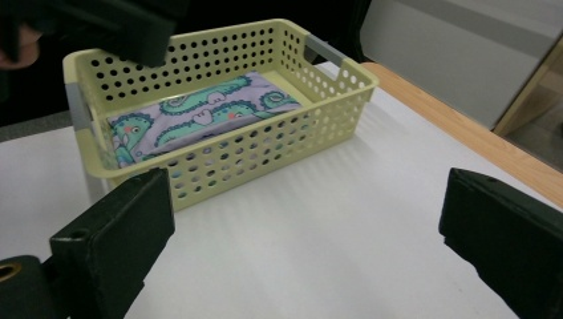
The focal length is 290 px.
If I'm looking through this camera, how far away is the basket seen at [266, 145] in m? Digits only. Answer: 0.284
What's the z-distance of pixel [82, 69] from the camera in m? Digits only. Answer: 0.333
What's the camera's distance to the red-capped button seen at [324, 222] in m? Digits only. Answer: not in frame
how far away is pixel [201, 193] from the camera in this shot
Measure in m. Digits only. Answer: 0.279
